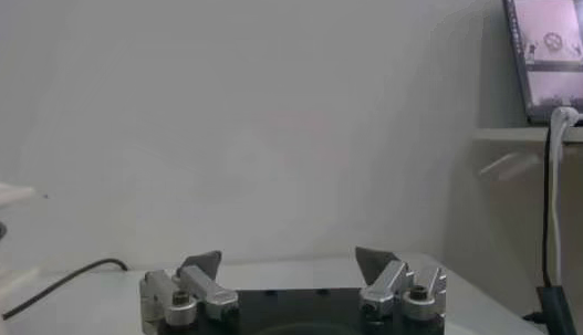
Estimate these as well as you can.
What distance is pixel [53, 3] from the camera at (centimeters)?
It's 53.2cm away.
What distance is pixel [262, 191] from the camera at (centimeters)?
It's 61.2cm away.
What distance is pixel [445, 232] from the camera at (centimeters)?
It's 66.6cm away.
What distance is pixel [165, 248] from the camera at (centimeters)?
It's 60.1cm away.
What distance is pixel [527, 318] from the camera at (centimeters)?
It's 44.6cm away.
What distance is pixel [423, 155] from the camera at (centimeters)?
It's 64.5cm away.
